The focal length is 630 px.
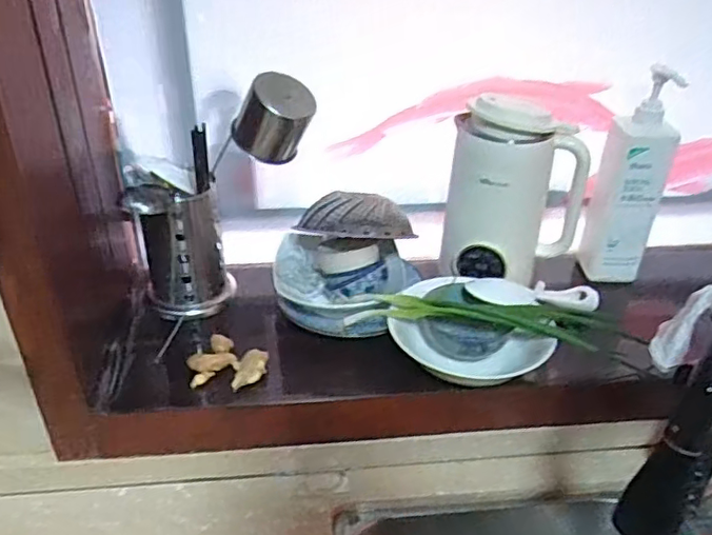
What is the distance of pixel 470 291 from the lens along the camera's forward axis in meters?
0.76

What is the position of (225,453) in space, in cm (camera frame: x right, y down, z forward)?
(-14.9, 21.3, 72.6)

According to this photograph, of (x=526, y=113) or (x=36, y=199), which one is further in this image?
(x=526, y=113)

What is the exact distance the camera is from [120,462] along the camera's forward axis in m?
0.71

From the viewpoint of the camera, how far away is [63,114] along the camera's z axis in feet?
2.05

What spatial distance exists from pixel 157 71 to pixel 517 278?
0.51 m

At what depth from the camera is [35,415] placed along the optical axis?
679 mm

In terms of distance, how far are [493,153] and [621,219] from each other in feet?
0.69

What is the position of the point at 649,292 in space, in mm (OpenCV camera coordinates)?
(436, 37, 943)

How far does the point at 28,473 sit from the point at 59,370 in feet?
0.54

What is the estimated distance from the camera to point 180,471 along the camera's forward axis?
2.364 ft

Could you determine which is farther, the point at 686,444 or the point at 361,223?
the point at 361,223

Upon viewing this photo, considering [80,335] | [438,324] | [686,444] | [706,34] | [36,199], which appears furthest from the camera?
[706,34]

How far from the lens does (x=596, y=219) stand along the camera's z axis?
33.75 inches

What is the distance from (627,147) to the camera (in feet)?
2.64

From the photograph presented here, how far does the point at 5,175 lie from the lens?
0.53 meters

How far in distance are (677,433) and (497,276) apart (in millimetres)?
352

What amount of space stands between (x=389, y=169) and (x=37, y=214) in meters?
0.44

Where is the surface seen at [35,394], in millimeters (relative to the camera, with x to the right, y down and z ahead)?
(-327, 129, 647)

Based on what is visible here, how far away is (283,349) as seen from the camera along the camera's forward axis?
0.82 metres

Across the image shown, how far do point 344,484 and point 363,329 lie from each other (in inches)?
7.25

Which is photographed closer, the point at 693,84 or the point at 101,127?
the point at 101,127

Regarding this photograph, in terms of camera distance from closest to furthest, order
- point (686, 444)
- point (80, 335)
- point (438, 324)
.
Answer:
point (686, 444) < point (80, 335) < point (438, 324)
